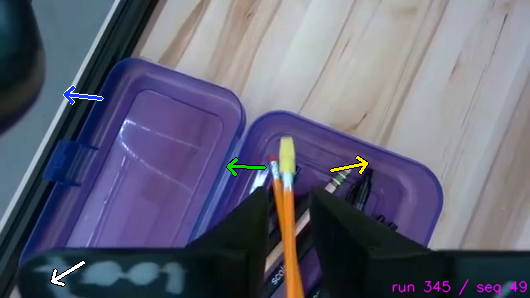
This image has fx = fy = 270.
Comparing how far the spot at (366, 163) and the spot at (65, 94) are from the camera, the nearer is the spot at (366, 163).
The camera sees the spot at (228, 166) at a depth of 20.2 cm.
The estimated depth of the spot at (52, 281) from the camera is 3.6 cm.
